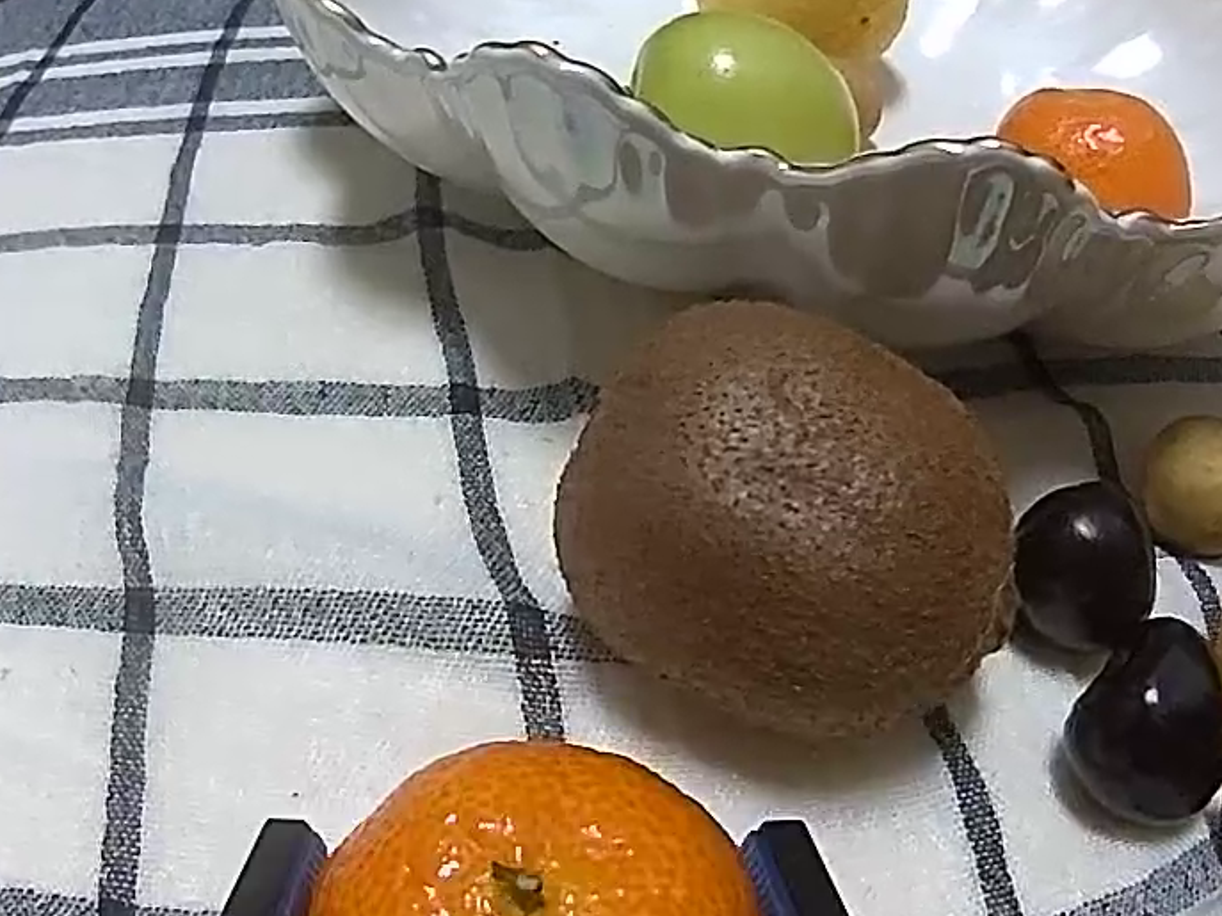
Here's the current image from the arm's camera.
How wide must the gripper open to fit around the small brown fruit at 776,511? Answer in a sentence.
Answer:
The real-world width of the small brown fruit at 776,511 is close to 2.4 inches.
